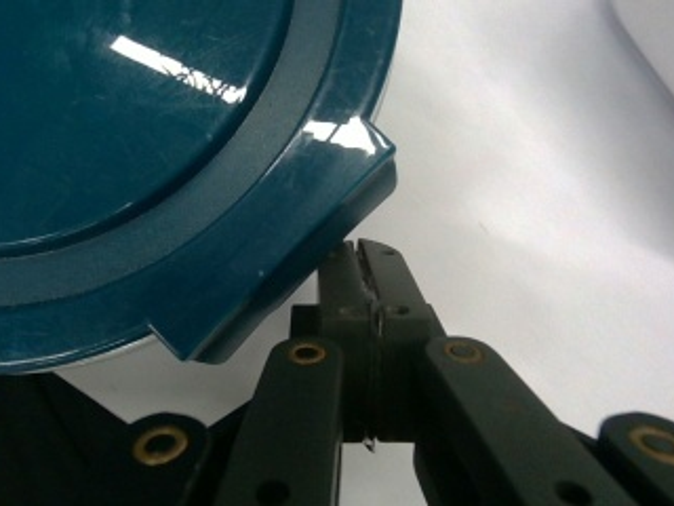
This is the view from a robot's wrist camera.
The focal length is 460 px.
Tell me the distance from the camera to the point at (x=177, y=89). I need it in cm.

approximately 9.0 cm

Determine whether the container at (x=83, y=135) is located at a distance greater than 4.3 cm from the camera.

yes

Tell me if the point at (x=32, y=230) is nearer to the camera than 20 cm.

yes

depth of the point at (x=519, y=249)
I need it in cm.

approximately 14.9 cm

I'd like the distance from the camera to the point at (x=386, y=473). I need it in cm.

approximately 14.2 cm

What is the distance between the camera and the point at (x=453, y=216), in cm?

approximately 15.0 cm

